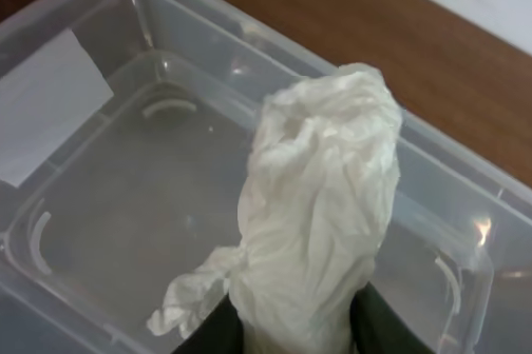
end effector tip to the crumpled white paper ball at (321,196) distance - 2.9 cm
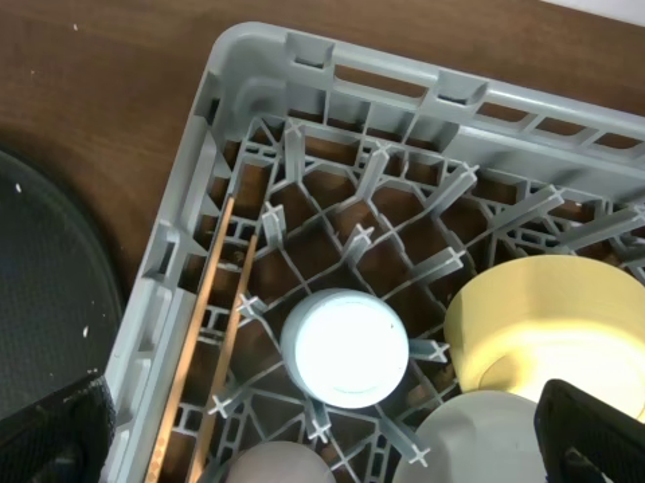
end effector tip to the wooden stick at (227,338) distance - 21.3 cm
